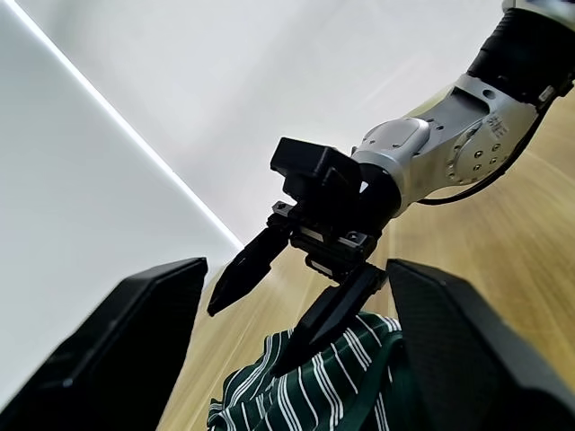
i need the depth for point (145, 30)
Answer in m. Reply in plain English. In this image, the depth of point (145, 30) is roughly 0.713 m.
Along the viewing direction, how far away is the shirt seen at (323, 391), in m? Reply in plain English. In this image, the depth of the shirt seen at (323, 391) is roughly 0.227 m.
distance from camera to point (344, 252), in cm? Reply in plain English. In camera coordinates, point (344, 252) has a depth of 17.5 cm.
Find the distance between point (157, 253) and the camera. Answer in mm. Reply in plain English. The z-distance from the camera to point (157, 253) is 788 mm.
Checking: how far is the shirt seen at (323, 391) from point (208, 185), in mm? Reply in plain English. Point (208, 185) lies at a distance from the shirt seen at (323, 391) of about 808 mm.
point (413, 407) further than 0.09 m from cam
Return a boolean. true
